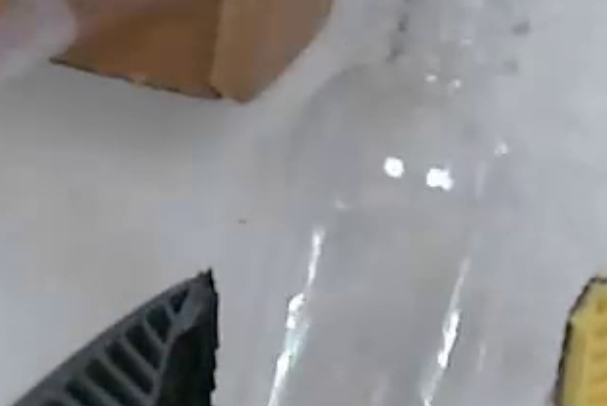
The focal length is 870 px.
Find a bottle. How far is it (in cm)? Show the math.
Pixel: (369, 323)
Edge pixels: (264, 280), (474, 308)
Span in the image = sqrt((474 - 264)**2 + (308 - 280)**2) = 212 px
Actual span ~ 4.6 cm
Distance = focal length * actual span / span in the image = 870 * 4.6 / 212 = 18.9 cm
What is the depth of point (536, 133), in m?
0.160
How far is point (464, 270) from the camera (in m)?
0.174
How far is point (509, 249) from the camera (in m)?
0.169
